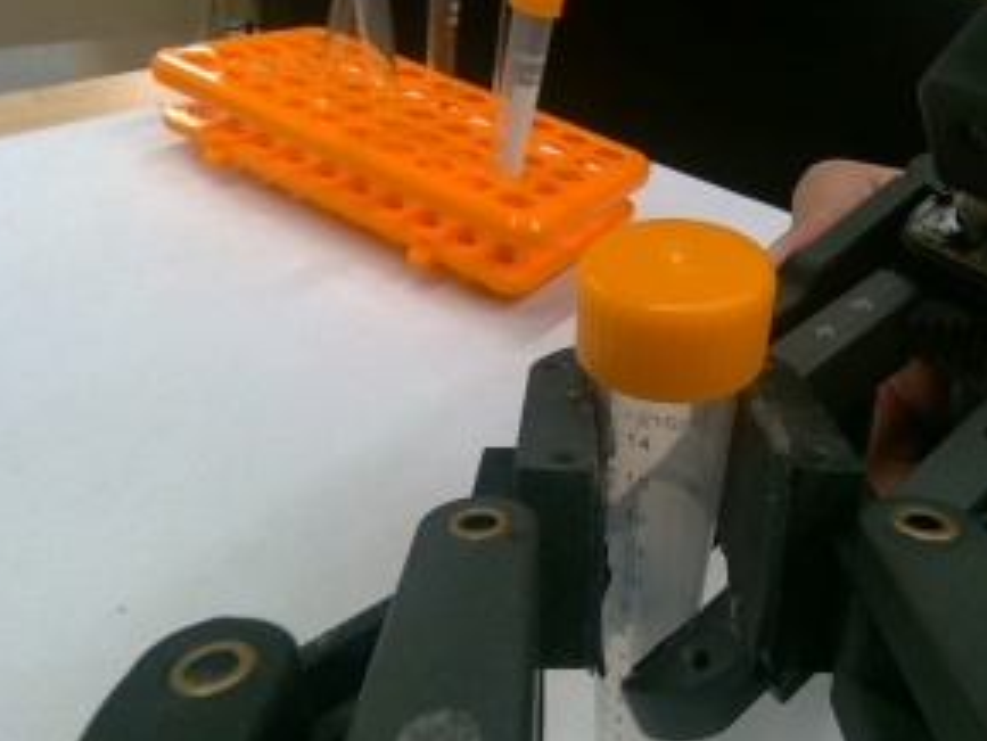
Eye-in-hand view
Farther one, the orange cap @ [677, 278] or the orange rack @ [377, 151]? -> orange rack
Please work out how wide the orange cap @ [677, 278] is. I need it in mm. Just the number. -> 22
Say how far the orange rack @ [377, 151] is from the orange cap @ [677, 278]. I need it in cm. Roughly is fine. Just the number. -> 29
